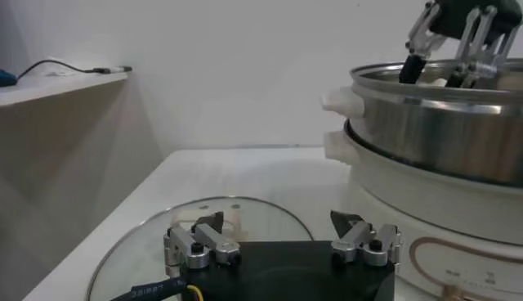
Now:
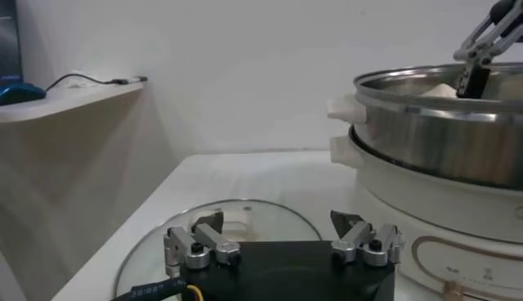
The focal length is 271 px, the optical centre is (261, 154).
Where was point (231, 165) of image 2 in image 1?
[220, 161]
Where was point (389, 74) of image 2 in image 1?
[386, 68]
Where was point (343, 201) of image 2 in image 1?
[336, 199]
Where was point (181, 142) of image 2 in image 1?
[167, 137]
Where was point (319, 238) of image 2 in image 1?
[310, 237]
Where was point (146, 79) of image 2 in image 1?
[131, 69]
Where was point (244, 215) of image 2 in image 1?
[232, 213]
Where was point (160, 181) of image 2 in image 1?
[145, 177]
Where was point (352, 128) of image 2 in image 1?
[348, 122]
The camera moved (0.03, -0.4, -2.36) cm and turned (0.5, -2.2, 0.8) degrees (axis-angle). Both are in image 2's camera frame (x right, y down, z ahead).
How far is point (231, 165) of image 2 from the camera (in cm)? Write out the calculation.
Same point in image 1: (220, 161)
Lens distortion: small
Without the rotation = (220, 161) rotated by (-0.5, 2.2, -0.8) degrees = (231, 164)
Parallax in y = 164 − 165 = -1 px, too small to triangulate
Depth ≈ 68.5 cm
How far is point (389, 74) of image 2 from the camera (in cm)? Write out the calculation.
Same point in image 1: (386, 68)
Lens distortion: small
Without the rotation = (386, 68) rotated by (-0.5, 2.2, -0.8) degrees = (397, 67)
Parallax in x = 397 − 389 = 8 px, too small to triangulate
Depth ≈ 42.3 cm
